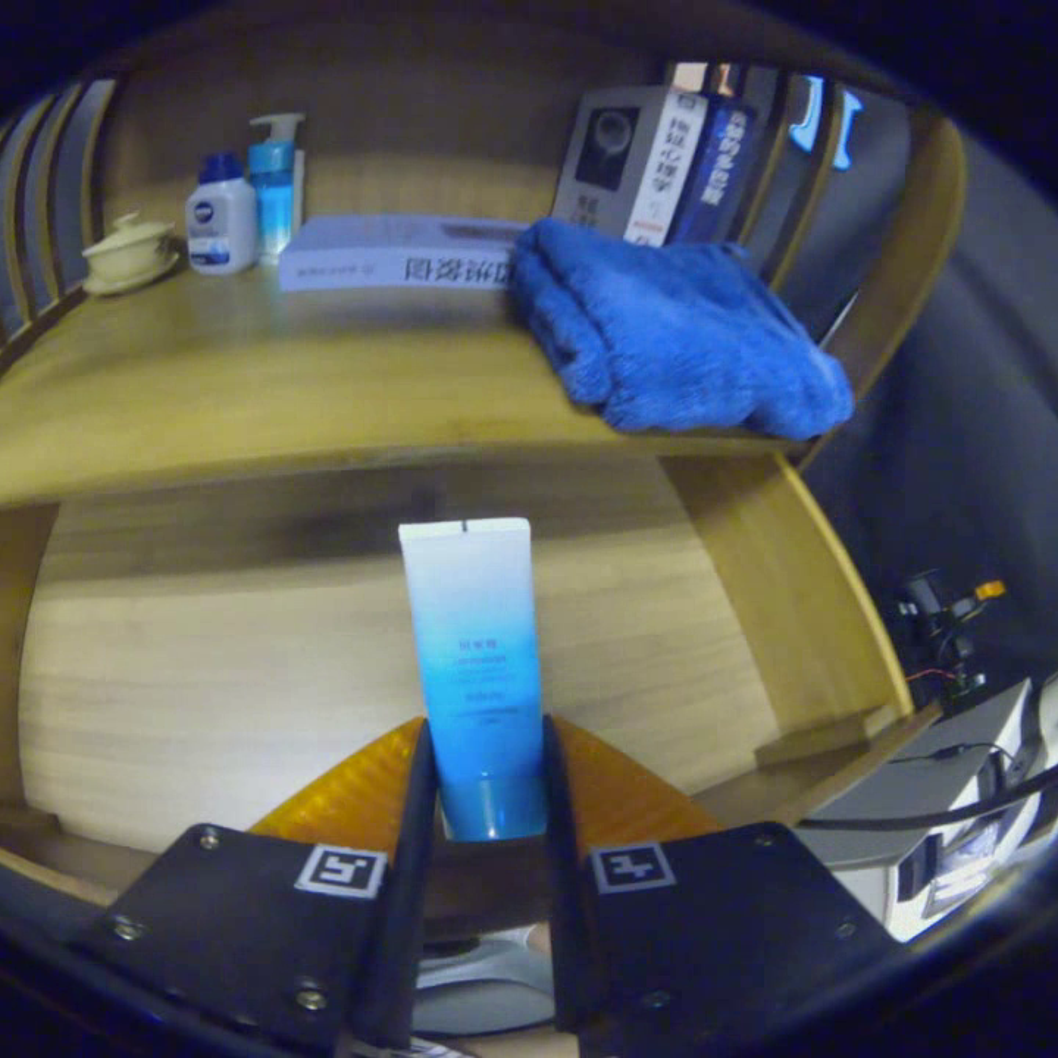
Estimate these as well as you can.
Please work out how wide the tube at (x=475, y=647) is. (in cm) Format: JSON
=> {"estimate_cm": 3.4}
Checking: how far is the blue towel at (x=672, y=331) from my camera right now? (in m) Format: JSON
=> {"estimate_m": 0.172}
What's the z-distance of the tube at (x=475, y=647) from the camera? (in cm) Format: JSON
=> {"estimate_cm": 13.1}
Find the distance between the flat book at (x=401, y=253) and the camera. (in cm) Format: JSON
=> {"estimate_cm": 25.1}
